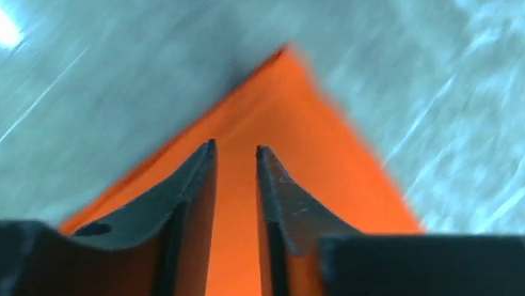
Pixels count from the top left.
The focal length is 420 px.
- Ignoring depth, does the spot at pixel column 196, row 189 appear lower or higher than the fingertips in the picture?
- lower
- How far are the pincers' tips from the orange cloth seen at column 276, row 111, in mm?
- 65 millimeters
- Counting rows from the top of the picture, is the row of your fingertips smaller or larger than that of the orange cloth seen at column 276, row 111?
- larger
